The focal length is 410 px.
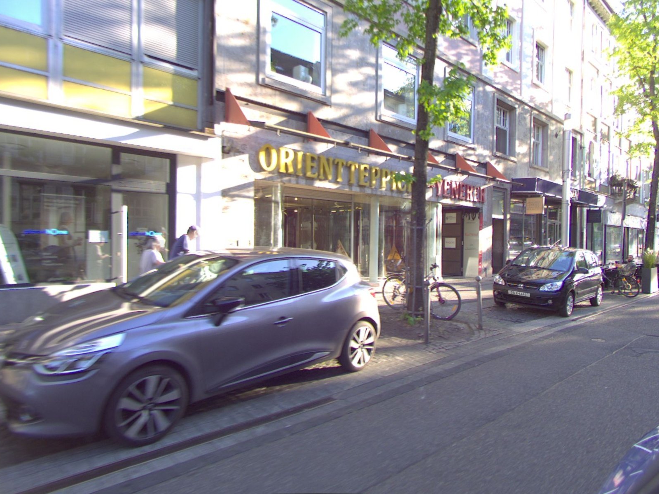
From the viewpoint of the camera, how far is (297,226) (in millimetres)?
17644

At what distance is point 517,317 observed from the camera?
28.2ft

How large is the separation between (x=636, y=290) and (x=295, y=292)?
14581 millimetres

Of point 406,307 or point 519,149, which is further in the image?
point 519,149

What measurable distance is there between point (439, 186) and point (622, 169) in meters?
22.9

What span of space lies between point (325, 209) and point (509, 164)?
8186 millimetres

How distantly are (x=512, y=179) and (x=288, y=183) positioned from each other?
28.3ft

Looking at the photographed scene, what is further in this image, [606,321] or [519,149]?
[519,149]

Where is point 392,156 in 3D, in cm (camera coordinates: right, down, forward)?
(195, -270, 1271)

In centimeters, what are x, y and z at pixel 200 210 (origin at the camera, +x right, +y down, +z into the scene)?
(-274, -75, 860)

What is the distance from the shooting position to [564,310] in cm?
920

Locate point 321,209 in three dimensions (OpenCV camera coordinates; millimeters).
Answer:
(-400, -1630, 18414)

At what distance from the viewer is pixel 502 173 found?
16.9 meters

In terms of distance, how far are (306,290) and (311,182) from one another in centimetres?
647

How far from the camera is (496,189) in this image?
56.0ft

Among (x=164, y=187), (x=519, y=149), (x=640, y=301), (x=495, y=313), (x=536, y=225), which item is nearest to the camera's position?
(x=164, y=187)

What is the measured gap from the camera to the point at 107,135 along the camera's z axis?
7.08 meters

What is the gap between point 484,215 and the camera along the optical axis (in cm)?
1651

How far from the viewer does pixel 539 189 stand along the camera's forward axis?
17.5 m

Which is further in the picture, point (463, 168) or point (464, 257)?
point (464, 257)

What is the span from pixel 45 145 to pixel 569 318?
440 inches

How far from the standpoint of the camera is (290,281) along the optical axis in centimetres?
440

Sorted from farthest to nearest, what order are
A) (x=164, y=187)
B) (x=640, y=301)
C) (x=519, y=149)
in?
1. (x=519, y=149)
2. (x=640, y=301)
3. (x=164, y=187)
